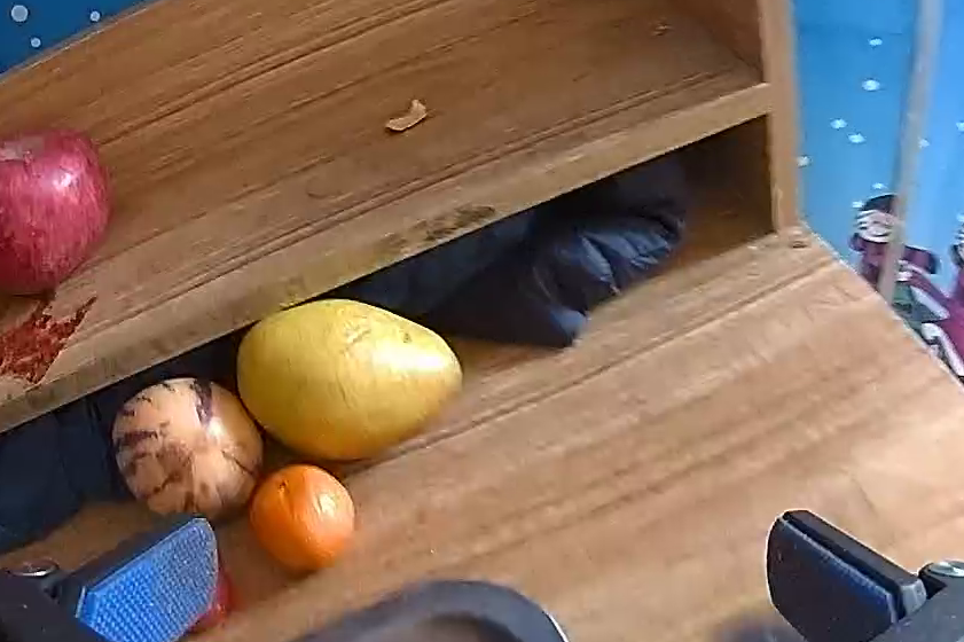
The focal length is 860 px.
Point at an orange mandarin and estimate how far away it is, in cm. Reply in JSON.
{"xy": [302, 517], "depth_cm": 25.5}
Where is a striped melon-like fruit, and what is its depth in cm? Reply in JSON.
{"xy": [187, 446], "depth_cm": 26.1}
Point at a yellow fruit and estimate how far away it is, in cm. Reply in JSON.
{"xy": [345, 377], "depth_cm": 26.5}
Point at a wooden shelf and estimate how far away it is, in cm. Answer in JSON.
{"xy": [483, 62], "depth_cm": 32.9}
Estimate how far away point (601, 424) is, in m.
0.280
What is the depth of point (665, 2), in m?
0.330
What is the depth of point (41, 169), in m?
0.274
